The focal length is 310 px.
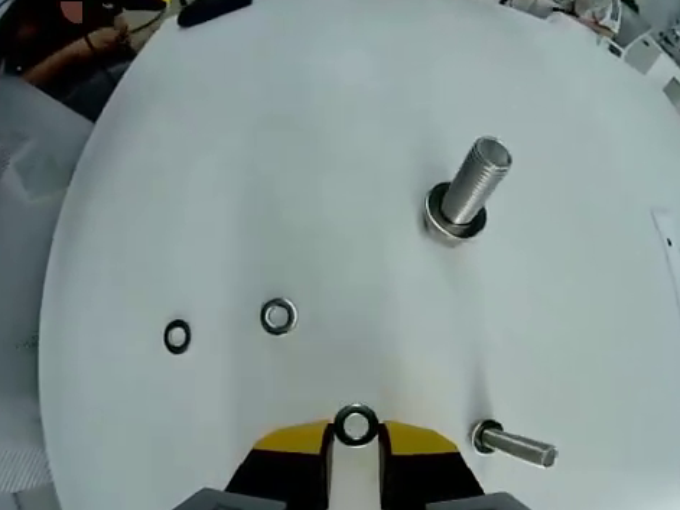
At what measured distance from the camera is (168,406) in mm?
131

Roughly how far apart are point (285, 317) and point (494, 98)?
9.70 inches

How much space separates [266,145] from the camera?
0.636 feet

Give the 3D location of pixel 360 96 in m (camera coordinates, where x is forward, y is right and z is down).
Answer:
(0.213, 0.015, -0.123)

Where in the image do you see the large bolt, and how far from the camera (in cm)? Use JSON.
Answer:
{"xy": [467, 191], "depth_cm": 12.9}

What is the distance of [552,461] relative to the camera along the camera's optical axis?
0.069 meters

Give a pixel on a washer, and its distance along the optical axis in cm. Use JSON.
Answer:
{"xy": [355, 425], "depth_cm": 11.2}

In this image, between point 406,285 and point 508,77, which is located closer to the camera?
point 406,285

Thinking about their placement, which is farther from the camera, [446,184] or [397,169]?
[397,169]

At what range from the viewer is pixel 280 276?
0.520 feet

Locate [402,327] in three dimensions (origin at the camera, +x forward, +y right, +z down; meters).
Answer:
(0.148, 0.031, 0.036)

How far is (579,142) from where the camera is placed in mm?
209

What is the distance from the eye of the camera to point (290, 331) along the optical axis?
148mm

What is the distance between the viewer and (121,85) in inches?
9.88

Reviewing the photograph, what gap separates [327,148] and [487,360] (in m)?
0.159

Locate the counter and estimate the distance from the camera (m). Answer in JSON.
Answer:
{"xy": [306, 140], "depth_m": 0.195}

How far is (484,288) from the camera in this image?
0.510ft

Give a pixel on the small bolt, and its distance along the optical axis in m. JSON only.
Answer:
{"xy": [514, 444], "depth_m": 0.091}

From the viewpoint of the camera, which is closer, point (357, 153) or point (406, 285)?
point (406, 285)

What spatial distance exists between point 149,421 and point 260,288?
4.00 inches

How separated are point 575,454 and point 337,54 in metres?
0.361
